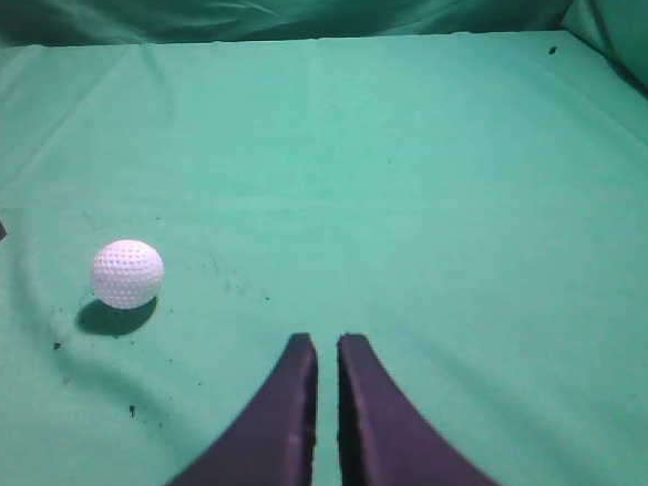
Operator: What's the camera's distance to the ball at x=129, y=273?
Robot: About 0.300 meters.
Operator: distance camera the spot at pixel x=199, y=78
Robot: About 0.591 meters.
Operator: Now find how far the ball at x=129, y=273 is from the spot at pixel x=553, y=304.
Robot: About 0.236 meters.
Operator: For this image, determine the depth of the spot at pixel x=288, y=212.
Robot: About 0.390 meters.
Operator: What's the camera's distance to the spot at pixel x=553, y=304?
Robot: About 0.308 meters.
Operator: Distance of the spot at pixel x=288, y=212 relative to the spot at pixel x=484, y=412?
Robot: About 0.194 meters.
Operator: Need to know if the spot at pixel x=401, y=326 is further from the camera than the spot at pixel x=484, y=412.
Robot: Yep.
